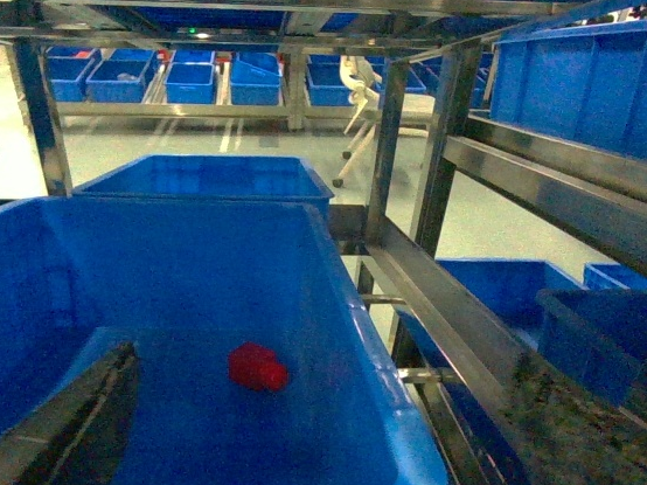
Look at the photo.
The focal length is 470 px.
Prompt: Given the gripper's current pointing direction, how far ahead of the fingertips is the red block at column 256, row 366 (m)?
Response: 0.268 m.

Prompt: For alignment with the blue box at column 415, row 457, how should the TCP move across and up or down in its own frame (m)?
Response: Right by 0.037 m / down by 0.072 m.

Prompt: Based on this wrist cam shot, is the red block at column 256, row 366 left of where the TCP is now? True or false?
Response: True.

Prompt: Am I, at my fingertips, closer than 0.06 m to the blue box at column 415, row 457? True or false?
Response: False.

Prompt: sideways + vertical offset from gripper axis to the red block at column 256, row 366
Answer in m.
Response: Left by 0.038 m / down by 0.256 m.

